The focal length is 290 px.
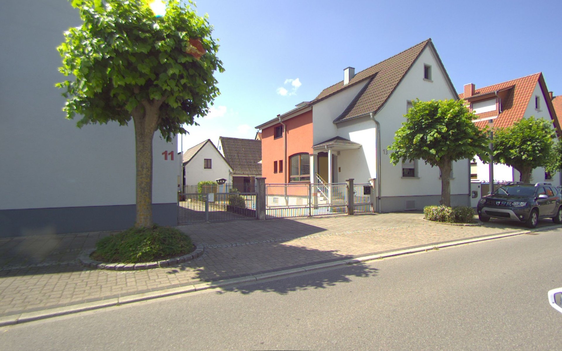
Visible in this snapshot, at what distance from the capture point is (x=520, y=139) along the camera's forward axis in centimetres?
1428

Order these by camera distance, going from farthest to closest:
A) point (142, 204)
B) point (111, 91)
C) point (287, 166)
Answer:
point (287, 166)
point (142, 204)
point (111, 91)

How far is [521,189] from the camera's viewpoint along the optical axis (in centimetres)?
1329

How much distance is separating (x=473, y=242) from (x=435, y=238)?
90cm

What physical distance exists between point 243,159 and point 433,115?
97.0ft

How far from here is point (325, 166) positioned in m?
16.9

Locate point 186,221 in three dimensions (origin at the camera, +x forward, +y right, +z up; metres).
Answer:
(10.99, -3.70, -1.61)

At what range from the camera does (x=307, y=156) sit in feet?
63.0

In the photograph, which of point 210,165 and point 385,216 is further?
point 210,165

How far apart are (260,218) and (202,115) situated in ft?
17.7

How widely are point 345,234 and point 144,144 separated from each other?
5.94m

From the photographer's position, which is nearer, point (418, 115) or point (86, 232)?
point (86, 232)

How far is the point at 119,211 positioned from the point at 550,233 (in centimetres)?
1354

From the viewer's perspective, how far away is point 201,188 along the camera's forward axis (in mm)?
19618

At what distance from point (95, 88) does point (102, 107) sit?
5.16 feet

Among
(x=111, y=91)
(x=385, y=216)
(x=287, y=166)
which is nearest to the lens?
(x=111, y=91)

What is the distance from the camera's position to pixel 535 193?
1120 cm

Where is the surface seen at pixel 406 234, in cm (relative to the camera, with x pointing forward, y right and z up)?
(882, 378, -168)

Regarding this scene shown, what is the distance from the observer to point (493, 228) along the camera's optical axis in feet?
33.1

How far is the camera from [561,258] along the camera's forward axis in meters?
5.96

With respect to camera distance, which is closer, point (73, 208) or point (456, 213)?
point (73, 208)

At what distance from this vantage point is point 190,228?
9397mm

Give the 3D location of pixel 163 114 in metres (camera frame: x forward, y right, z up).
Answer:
(6.22, -2.58, 1.31)
